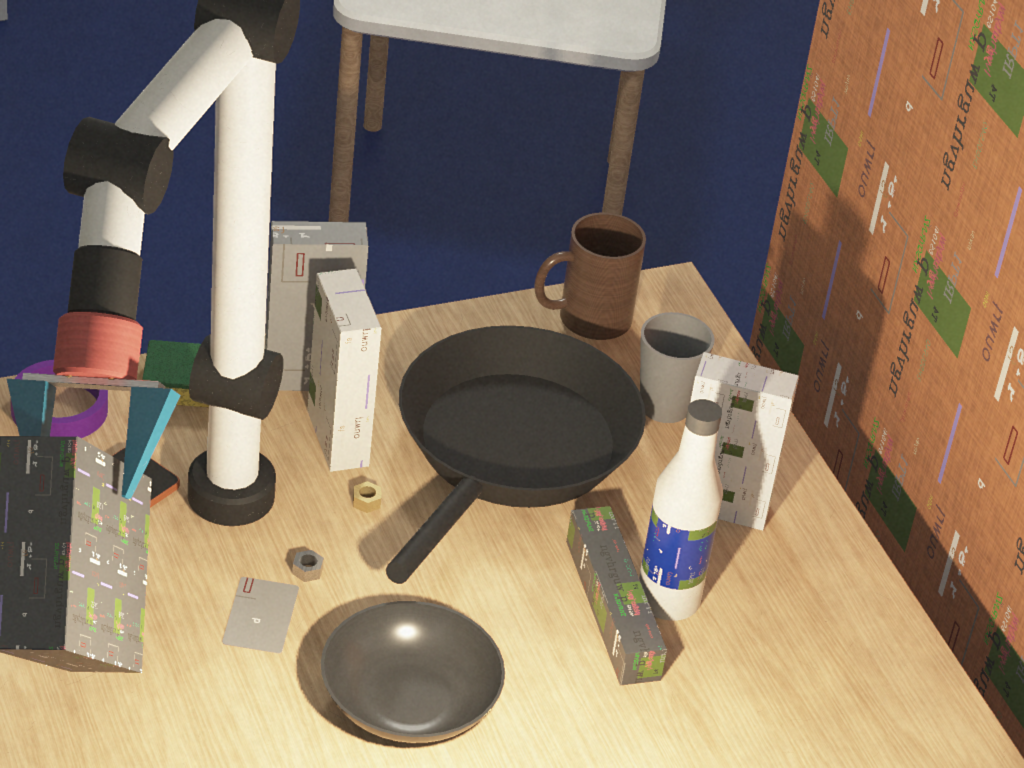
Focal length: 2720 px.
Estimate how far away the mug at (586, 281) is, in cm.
276.4
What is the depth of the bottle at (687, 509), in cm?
239.0
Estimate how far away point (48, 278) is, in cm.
383.8
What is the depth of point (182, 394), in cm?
262.8
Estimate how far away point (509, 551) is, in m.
2.532
